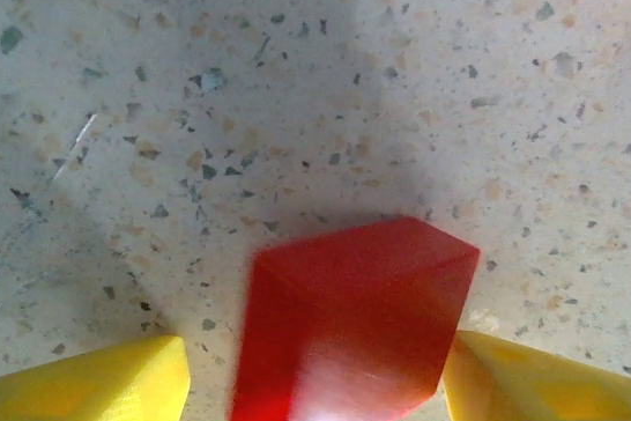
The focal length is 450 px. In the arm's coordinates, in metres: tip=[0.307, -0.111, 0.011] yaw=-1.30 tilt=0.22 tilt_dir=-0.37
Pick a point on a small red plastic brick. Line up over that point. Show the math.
Small red plastic brick: pixel (348, 339)
Going straight down, the gripper lands at: (313, 353)
Error right in the image ~ 0.002 m
Error up in the image ~ 0.019 m
Image right, in the arm's axes = (cos(yaw), sin(yaw)) = (cos(-1.30), sin(-1.30)) = (0.267, -0.964)
Image up, in the arm's axes = (-sin(yaw), cos(yaw)) = (0.964, 0.267)
Move = error right * image right + error up * image up = 0.002 * (0.267, -0.964) + 0.019 * (0.964, 0.267) = (0.019, 0.003) m
Target = tip + move = (0.307, -0.111) + (0.019, 0.003) = (0.326, -0.108) m
Distance to move = sqrt(0.019**2 + 0.003**2) = 0.019 m
Lined up to begin with (within 0.02 m)? 0.019 < 0.02, so yes
